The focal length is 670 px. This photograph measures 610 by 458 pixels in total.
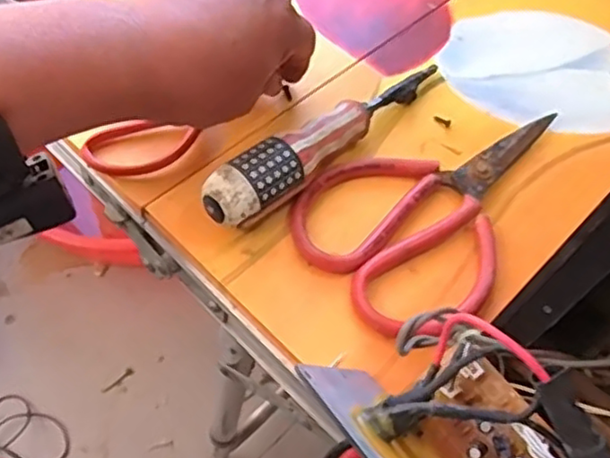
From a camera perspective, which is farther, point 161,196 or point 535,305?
point 161,196

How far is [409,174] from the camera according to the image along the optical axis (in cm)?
38.5

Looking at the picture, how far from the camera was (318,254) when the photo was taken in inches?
13.87

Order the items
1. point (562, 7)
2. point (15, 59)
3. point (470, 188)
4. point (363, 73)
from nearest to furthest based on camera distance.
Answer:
point (15, 59) → point (470, 188) → point (363, 73) → point (562, 7)

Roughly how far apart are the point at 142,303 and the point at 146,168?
0.587 metres

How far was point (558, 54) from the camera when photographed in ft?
1.512

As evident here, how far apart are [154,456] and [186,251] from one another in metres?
0.546

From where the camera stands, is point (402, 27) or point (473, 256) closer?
point (473, 256)

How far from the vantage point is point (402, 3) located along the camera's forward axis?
1.570 feet

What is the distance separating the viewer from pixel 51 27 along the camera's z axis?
0.262m

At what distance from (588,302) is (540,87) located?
0.576 ft

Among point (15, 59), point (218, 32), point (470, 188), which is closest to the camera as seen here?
point (15, 59)

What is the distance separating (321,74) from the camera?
429 millimetres

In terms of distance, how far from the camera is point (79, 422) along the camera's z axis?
82.8 centimetres

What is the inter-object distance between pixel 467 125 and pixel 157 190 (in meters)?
0.199

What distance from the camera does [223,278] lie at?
0.343m

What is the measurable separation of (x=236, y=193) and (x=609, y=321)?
186mm

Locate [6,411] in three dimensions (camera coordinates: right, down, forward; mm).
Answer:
(-373, 228, 812)

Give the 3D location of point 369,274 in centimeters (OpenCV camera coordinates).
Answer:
(3.3, 2.3, 34.7)

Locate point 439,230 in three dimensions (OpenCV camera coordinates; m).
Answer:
(0.072, 0.001, 0.365)

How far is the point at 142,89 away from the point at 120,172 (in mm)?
92

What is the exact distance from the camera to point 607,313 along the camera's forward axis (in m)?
0.320

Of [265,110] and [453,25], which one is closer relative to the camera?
[265,110]
